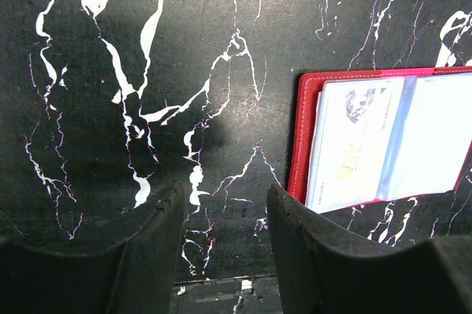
Right now, the card holder at pixel (395, 138) is 13.4 cm from the gripper tips.
Measured left/right from the fingertips, the credit card at pixel (350, 144) sits 8.3 cm to the right.
Projected onto the approach axis, the distance from the fingertips to the credit card at pixel (350, 144) comes to 4.7 cm.
